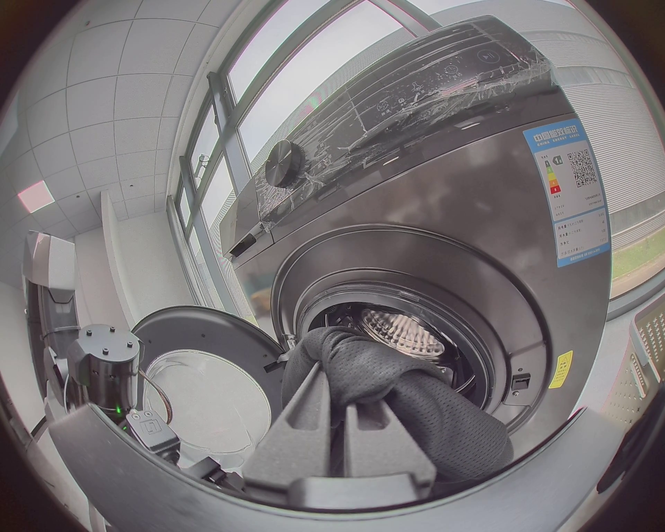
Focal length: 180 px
Depth to the spot at pixel <456, 327>, please. Reply in plain English.
The estimated depth of the spot at pixel <456, 327> from the camera is 155mm.
Which is farther away in this picture, the spot at pixel <209, 313> or the spot at pixel <396, 113>? Reply in plain English.
Of the spot at pixel <209, 313> and the spot at pixel <396, 113>, the one with the larger depth is the spot at pixel <209, 313>.
Of the spot at pixel <172, 254> and the spot at pixel <494, 294>, which sits deeper in the scene? Reply in plain English.
Between the spot at pixel <172, 254> and the spot at pixel <494, 294>, the greater distance from the camera belongs to the spot at pixel <172, 254>.
